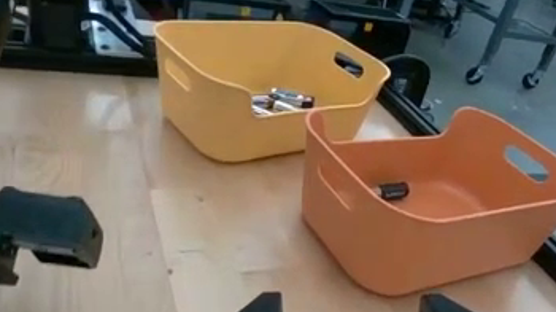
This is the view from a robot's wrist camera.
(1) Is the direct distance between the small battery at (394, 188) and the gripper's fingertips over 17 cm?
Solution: Yes
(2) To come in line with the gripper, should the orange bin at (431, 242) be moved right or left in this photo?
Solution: Left
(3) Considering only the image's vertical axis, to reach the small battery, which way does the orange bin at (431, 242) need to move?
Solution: Up
